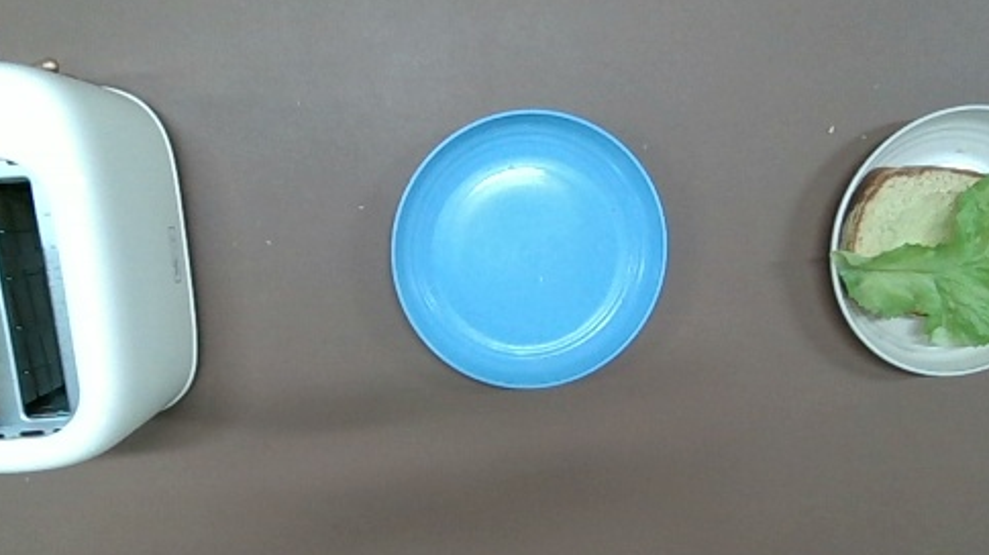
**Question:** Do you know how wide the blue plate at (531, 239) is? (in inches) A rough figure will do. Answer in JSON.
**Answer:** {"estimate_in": 8}

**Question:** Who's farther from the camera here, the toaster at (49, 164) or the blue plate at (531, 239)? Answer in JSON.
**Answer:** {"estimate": "blue plate"}

